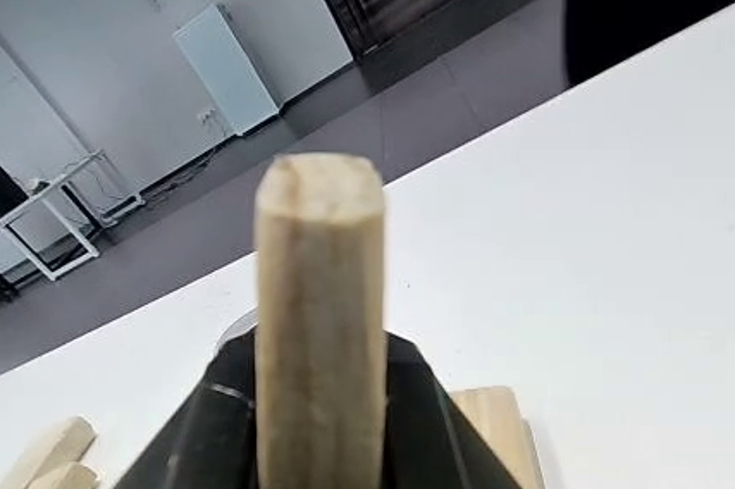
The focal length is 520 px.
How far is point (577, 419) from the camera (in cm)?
16.7
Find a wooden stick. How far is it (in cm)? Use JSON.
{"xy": [298, 445], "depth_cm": 5.8}
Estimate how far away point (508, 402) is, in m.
0.160
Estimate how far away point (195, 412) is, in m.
0.065
